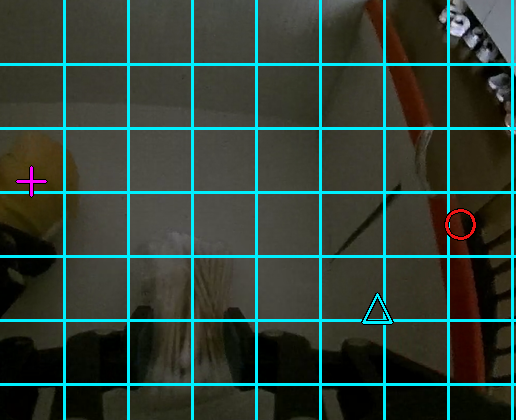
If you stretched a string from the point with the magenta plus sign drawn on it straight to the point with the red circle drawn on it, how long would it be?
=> around 16.5cm
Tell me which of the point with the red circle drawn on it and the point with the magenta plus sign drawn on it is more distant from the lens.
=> the point with the magenta plus sign drawn on it
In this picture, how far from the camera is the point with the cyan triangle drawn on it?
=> around 16.0cm
